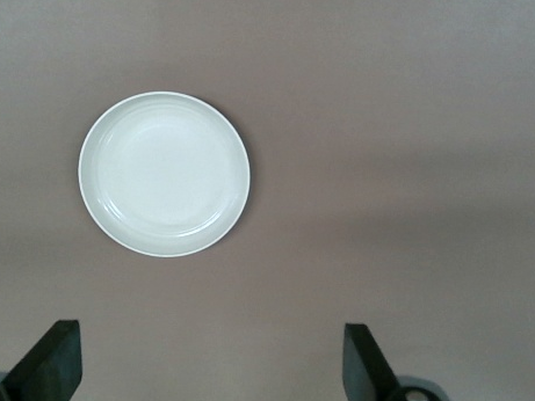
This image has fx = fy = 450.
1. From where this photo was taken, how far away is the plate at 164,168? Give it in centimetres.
53.9
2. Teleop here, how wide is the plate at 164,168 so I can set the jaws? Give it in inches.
7.7
